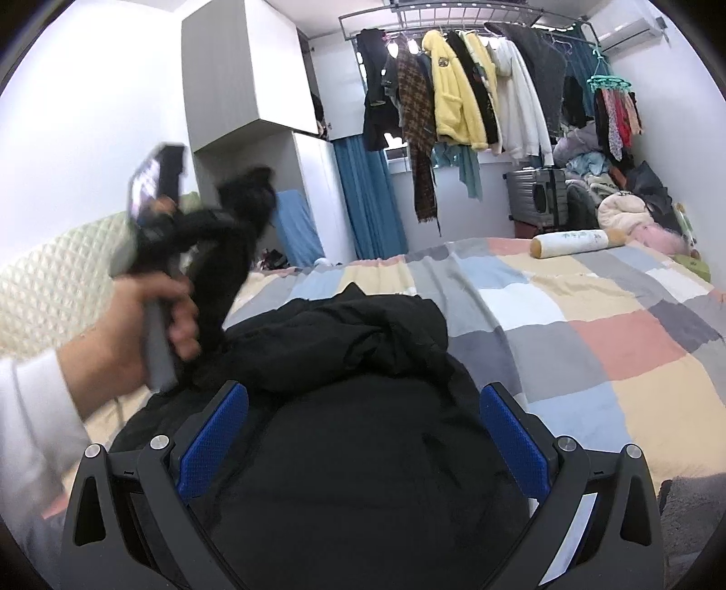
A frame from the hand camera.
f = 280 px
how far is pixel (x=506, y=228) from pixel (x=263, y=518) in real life Around 96.4 inches
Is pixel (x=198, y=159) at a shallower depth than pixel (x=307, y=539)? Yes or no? No
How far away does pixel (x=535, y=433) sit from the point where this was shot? Around 2.7 inches
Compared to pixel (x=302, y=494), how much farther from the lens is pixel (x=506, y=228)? Around 73.6 inches
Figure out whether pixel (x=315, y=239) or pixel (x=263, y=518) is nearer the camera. Pixel (x=263, y=518)
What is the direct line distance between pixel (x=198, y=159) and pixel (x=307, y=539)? Around 62.4 inches
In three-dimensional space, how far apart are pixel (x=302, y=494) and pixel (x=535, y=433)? Around 8.5 inches
